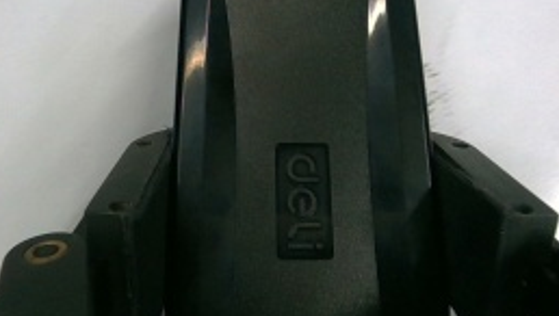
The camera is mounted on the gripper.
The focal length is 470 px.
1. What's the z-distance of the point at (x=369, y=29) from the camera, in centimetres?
8.9 cm
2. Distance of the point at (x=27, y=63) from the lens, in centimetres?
13.7 cm
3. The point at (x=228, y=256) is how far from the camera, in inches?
3.0 in
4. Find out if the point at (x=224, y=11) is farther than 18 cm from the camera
no
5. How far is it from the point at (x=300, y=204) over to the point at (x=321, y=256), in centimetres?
0.9 cm
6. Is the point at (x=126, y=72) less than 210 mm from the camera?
yes
